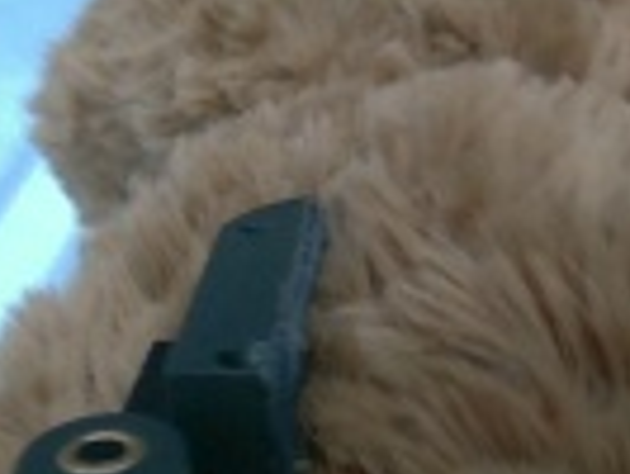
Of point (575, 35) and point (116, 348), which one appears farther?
point (575, 35)

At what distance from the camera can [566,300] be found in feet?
0.300

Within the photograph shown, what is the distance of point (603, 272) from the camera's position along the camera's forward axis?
9.3cm

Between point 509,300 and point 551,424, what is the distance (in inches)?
0.48

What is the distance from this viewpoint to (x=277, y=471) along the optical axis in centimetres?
7.7

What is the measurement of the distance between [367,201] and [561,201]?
1.9 centimetres

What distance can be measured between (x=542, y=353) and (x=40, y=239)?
188 mm

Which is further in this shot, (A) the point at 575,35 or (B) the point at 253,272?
(A) the point at 575,35

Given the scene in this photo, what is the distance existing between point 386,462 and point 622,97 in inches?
2.16

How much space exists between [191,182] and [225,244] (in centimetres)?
2.7

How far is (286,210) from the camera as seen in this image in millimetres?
104

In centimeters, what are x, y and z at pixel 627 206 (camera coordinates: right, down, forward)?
(3.0, -0.3, 9.7)

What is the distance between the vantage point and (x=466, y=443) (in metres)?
0.085

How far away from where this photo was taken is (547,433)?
85mm

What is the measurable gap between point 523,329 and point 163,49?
9.3cm

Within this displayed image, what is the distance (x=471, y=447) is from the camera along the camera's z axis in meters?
0.085

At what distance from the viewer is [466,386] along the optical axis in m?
0.088

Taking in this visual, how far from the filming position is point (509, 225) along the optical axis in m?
0.097

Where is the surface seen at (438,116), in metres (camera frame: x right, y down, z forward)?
(0.014, -0.013, 0.112)

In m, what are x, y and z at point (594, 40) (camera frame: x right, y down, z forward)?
(0.035, -0.024, 0.124)
